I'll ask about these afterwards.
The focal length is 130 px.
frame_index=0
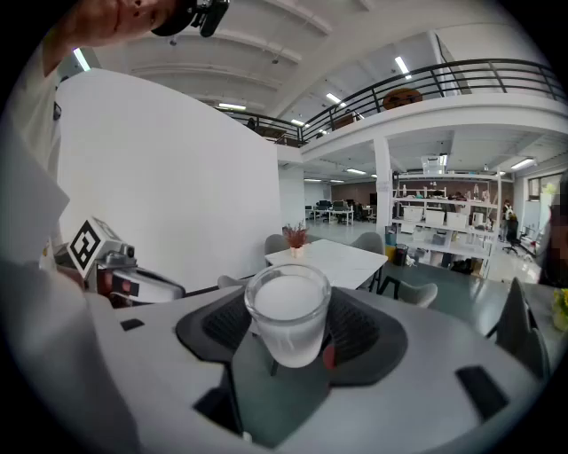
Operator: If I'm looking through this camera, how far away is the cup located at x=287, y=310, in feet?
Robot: about 0.3ft
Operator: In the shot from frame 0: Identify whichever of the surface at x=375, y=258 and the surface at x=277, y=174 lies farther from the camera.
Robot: the surface at x=277, y=174
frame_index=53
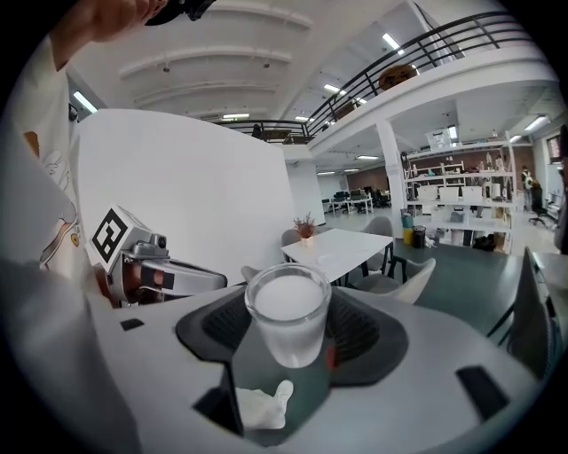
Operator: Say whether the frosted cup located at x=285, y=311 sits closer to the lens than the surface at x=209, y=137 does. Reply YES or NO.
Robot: YES
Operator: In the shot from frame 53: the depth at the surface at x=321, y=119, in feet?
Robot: about 12.1ft
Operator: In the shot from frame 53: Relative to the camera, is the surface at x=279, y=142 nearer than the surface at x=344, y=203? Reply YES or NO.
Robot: YES
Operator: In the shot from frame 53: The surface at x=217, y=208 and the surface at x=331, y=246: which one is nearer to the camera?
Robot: the surface at x=331, y=246
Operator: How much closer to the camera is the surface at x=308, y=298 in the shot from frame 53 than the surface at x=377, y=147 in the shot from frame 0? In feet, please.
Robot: 6.5ft
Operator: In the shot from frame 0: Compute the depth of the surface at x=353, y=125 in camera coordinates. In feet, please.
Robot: about 7.4ft
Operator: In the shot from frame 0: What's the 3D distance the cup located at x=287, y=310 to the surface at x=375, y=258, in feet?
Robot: about 3.5ft
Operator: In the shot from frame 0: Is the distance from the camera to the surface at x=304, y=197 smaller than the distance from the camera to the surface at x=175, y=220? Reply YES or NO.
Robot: NO
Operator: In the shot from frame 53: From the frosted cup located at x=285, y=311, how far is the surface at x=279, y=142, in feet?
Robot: about 16.2ft
